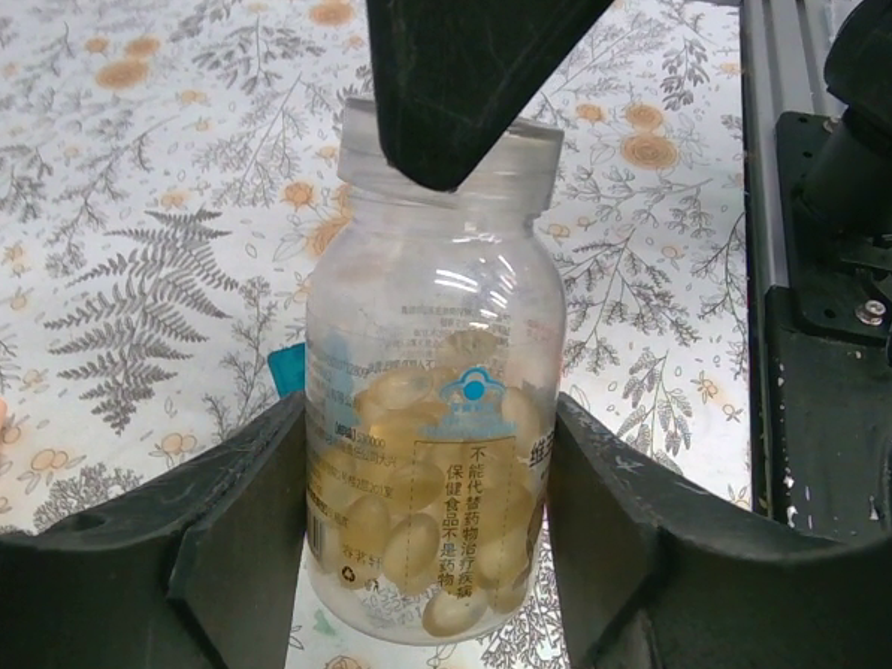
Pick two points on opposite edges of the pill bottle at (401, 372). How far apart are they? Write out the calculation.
Real span: about 4.5 cm
Edges: (307, 362), (556, 390)
Span in the image = sqrt((556 - 307)^2 + (390 - 362)^2) = 251 px
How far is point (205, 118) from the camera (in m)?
0.464
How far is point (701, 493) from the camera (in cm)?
8.9
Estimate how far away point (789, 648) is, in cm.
5.1
